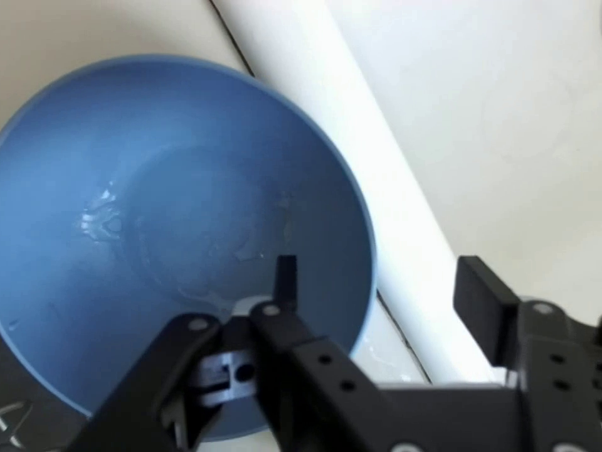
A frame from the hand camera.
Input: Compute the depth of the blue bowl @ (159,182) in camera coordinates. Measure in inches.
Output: 9.7
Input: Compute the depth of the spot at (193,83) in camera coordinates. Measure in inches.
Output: 7.2
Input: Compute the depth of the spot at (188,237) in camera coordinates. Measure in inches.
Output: 10.0
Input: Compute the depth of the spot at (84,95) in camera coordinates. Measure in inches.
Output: 7.1
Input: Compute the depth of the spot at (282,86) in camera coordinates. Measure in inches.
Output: 8.7
